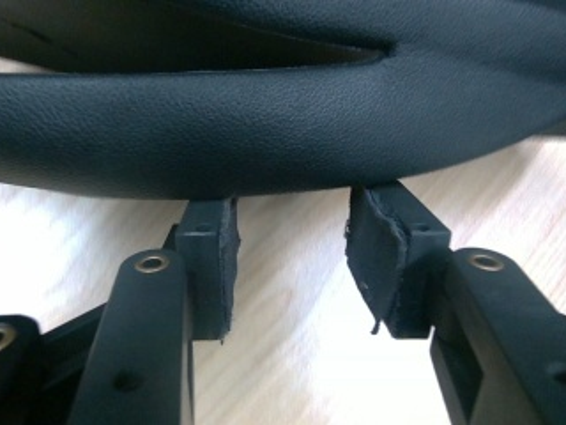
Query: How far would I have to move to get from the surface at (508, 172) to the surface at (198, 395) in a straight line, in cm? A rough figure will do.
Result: approximately 17 cm
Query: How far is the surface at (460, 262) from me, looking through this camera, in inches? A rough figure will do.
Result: approximately 3 in
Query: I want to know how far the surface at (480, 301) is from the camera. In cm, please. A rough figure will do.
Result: approximately 7 cm
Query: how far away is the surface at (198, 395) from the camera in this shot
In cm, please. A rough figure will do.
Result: approximately 14 cm
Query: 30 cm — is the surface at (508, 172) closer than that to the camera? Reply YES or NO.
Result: YES
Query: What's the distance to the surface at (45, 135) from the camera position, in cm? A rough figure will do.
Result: approximately 7 cm
